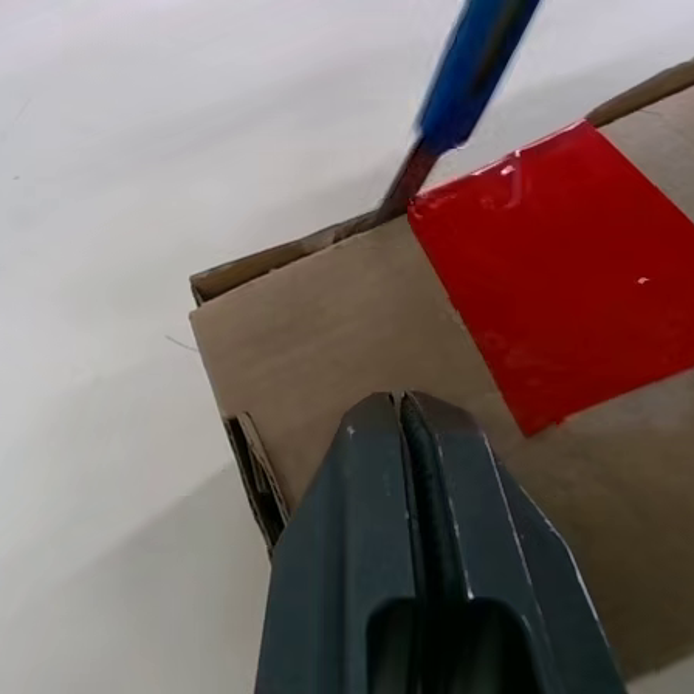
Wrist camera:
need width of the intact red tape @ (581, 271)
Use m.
0.045 meters

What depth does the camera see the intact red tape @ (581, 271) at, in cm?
10.9 centimeters

